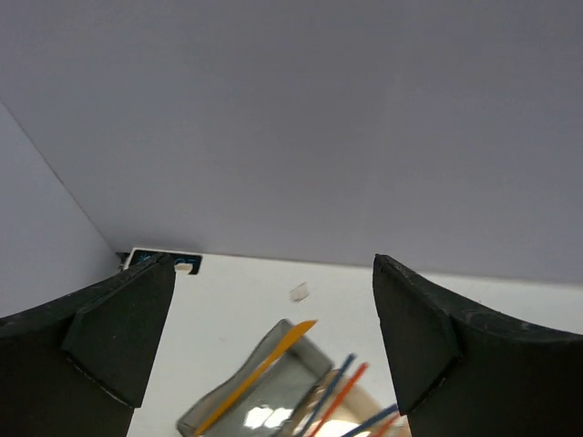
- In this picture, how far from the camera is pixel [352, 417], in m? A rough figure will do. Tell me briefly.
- The picture puts pixel [352, 417] at a depth of 0.37 metres.
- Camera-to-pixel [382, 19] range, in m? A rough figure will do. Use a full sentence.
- The estimated depth of pixel [382, 19] from the camera is 0.27 metres.
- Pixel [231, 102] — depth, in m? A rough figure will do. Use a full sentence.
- In this image, the depth of pixel [231, 102] is roughly 0.34 metres.
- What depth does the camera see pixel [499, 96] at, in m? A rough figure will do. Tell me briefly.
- From the lens, pixel [499, 96] is about 0.30 metres away.
